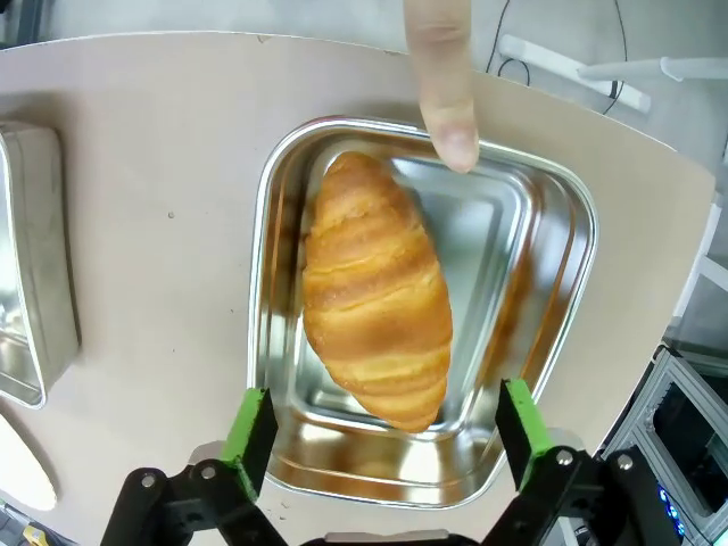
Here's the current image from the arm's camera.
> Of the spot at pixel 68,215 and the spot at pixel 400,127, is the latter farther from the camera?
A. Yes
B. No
B
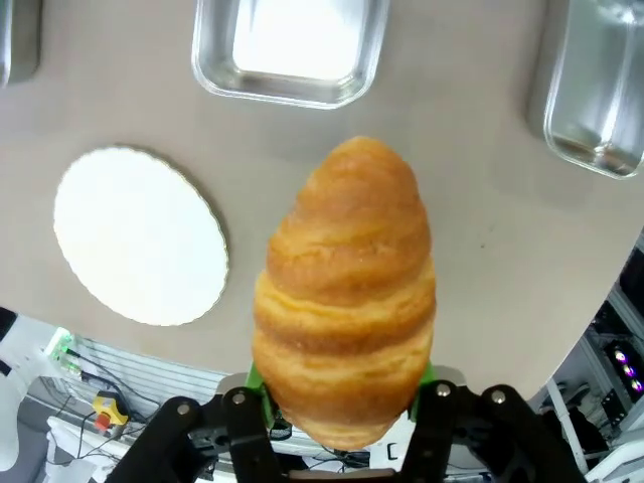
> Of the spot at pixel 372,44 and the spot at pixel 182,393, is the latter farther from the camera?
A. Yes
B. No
A
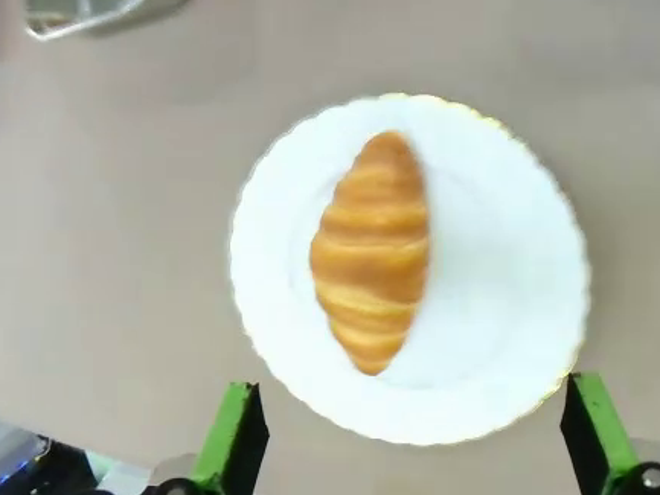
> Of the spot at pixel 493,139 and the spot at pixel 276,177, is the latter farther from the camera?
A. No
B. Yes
B
